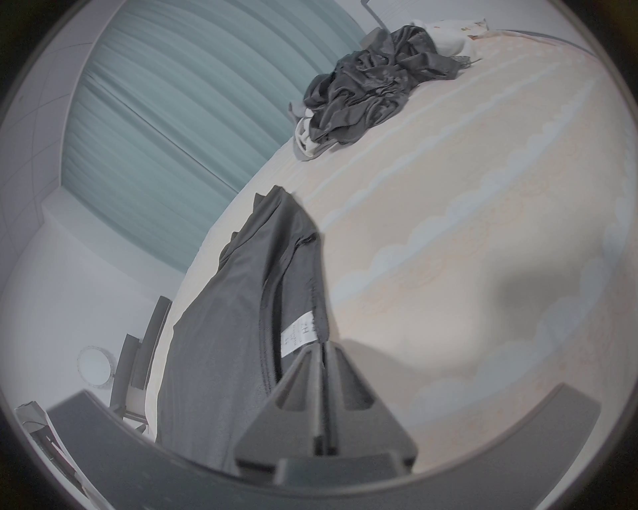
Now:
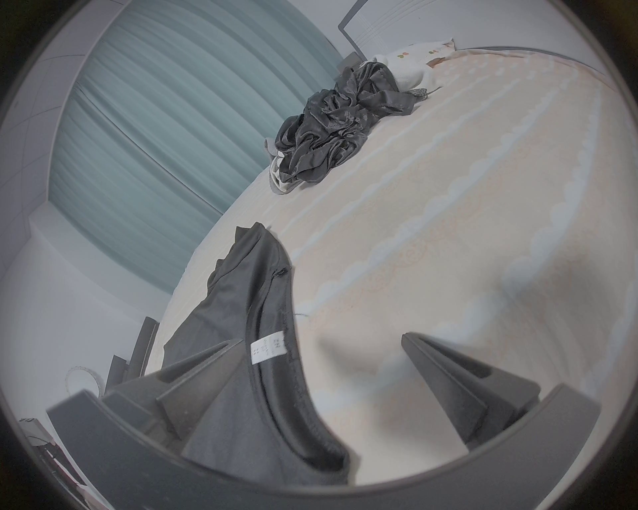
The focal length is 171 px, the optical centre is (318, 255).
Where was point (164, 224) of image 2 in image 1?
[179, 204]
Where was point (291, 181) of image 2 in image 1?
[321, 141]
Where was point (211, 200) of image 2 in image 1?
[227, 178]
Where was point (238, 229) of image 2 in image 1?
[257, 196]
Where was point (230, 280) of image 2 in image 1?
[245, 252]
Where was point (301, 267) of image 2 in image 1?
[343, 229]
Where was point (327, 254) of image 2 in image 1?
[381, 211]
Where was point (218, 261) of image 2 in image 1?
[233, 234]
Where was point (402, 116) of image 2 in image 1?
[446, 80]
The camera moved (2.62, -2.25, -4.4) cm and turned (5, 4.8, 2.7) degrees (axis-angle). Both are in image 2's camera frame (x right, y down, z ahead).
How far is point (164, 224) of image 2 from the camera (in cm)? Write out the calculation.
Match in image 1: (179, 204)
Lens distortion: too large to triangulate
Depth ≈ 139.7 cm
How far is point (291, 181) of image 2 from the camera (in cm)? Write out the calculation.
Match in image 1: (321, 141)
Lens distortion: too large to triangulate
Depth ≈ 31.1 cm
